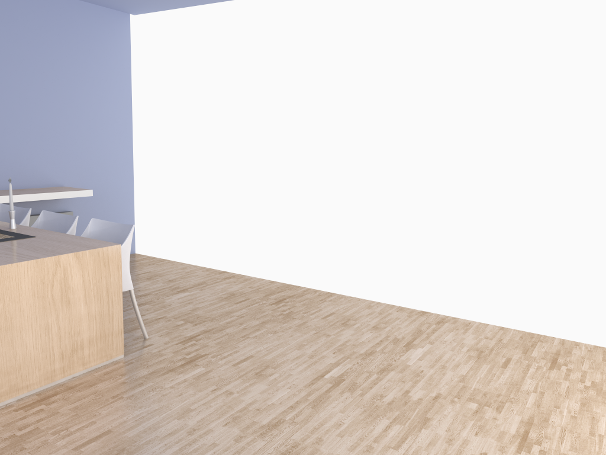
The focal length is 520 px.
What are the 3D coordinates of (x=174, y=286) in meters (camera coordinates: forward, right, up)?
(4.88, -1.20, -0.55)

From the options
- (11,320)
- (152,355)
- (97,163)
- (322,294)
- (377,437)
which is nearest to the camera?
(377,437)

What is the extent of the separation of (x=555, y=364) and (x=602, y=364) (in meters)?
0.31

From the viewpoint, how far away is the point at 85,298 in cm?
299

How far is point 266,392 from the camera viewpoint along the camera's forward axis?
2871 millimetres

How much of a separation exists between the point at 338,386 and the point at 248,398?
52 cm

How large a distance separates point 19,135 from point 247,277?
2518mm

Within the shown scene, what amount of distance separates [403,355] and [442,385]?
449 millimetres

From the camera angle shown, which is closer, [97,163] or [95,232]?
[95,232]

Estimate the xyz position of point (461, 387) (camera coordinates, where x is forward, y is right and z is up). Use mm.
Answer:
(2996, 904, -914)

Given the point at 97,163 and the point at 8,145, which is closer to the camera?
the point at 8,145

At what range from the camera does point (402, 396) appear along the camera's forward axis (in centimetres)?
287

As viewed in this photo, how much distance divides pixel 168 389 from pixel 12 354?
0.81m

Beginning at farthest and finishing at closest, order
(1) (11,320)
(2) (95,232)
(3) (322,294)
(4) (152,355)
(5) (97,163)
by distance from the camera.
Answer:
(5) (97,163)
(3) (322,294)
(2) (95,232)
(4) (152,355)
(1) (11,320)

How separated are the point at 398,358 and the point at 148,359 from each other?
5.18 ft

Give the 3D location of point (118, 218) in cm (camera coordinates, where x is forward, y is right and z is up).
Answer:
(597, -210, 10)

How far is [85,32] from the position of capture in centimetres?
537

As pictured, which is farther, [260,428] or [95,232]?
[95,232]

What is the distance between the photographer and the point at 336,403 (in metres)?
2.78

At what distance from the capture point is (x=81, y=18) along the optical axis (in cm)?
531

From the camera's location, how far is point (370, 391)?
2914 mm

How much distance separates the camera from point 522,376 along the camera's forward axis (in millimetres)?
3168

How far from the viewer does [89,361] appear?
306 centimetres
